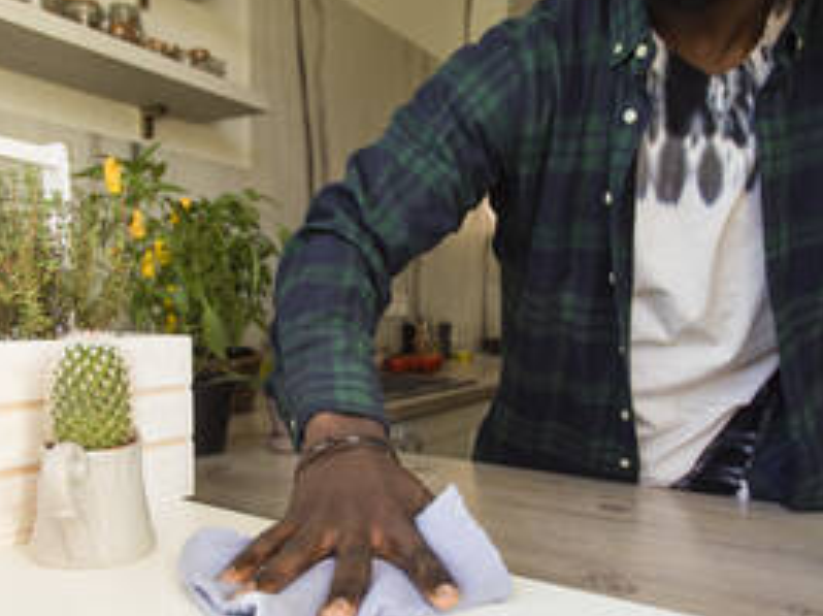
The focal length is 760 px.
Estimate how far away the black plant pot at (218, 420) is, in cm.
108.0
